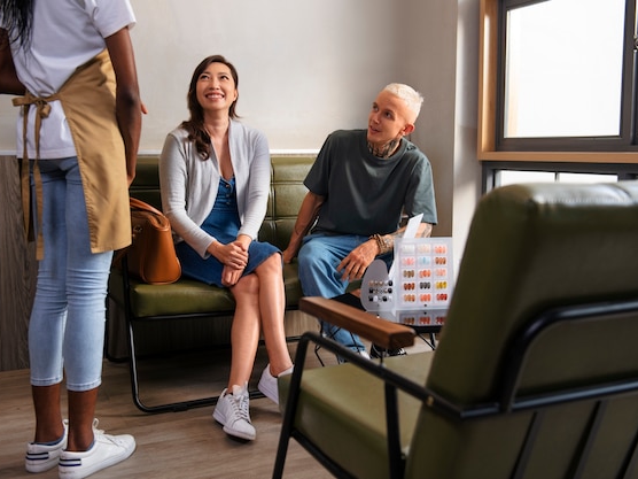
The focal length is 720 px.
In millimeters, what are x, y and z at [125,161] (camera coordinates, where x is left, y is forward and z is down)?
(584, 2163, -236)

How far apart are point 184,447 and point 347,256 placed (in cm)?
106

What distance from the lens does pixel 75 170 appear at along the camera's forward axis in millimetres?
2077

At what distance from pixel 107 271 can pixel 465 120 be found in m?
2.32

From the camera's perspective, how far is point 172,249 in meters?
2.84

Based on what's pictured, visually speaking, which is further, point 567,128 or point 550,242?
point 567,128

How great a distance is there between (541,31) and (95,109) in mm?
2405

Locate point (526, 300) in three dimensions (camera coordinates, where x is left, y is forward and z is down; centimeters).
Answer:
(-32, 113, 9)

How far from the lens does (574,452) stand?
1.37 metres

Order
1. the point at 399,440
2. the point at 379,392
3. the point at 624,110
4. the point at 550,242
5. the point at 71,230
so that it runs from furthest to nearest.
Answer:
the point at 624,110, the point at 71,230, the point at 379,392, the point at 399,440, the point at 550,242

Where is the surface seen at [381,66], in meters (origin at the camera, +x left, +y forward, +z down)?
(-0.36, 4.10, -0.98)

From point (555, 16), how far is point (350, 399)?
2.63 meters

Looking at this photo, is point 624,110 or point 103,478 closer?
point 103,478

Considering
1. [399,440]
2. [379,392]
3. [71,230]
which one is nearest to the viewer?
[399,440]

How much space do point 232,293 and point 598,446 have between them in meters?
1.74

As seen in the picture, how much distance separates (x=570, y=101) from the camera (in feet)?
11.3

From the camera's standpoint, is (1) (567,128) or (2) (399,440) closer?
(2) (399,440)

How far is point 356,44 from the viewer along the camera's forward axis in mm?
4009

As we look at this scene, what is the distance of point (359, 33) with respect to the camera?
13.2 ft

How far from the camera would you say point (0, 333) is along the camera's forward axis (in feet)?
10.7

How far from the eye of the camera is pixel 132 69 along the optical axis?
2.04m

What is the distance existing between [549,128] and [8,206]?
8.50 feet

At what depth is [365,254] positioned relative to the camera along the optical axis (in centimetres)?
302
